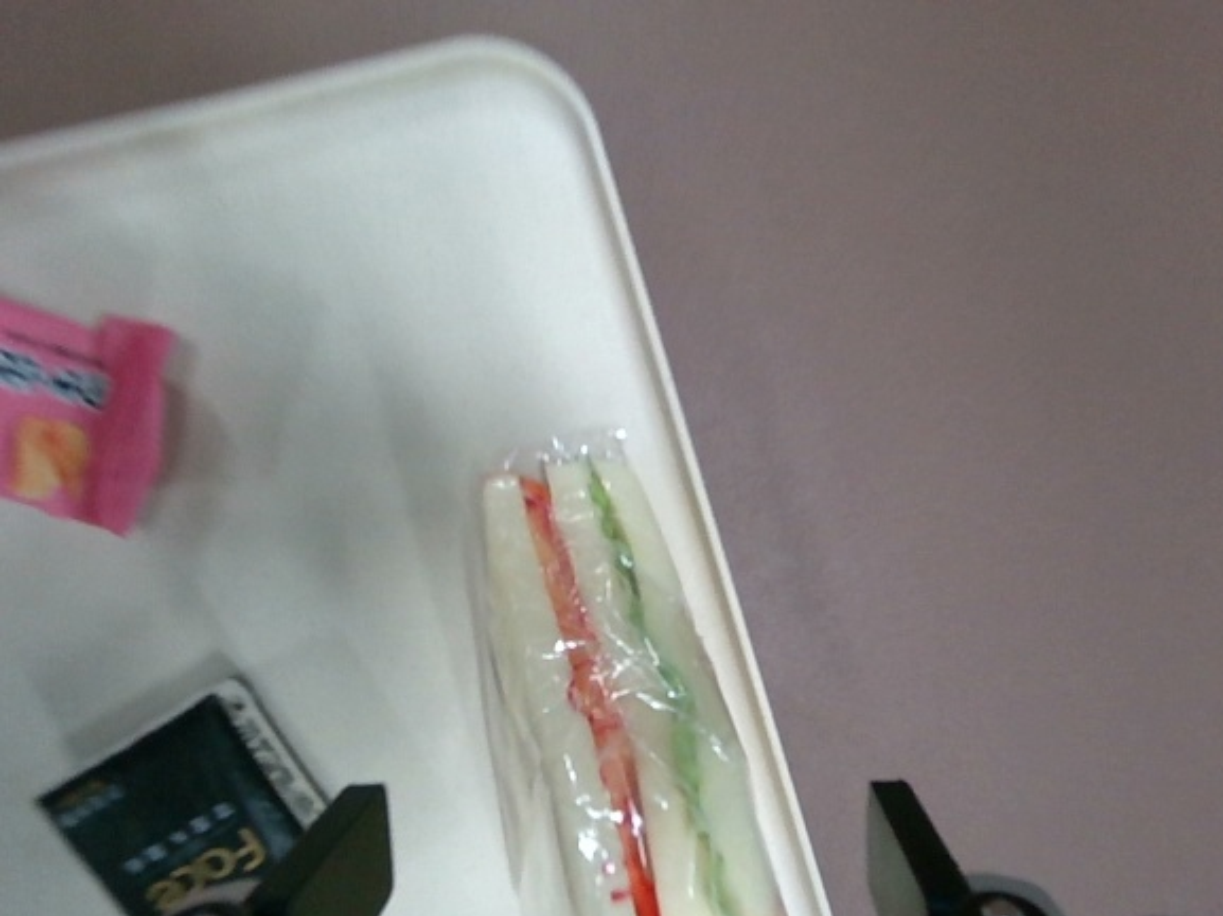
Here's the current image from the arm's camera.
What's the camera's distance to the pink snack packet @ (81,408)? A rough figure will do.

219 millimetres.

